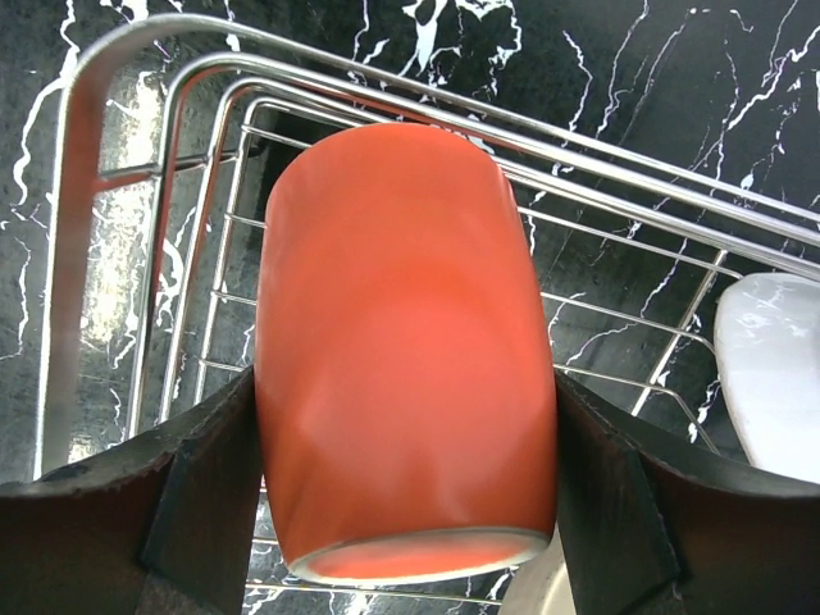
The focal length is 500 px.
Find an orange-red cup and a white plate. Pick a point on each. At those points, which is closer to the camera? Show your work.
Orange-red cup: pixel (405, 387), depth ≈ 9.8 cm
White plate: pixel (766, 326), depth ≈ 17.1 cm
Depths: 9.8 < 17.1
Closer to the camera: orange-red cup
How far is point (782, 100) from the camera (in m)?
0.215
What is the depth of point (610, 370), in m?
0.259
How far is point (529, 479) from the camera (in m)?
0.104
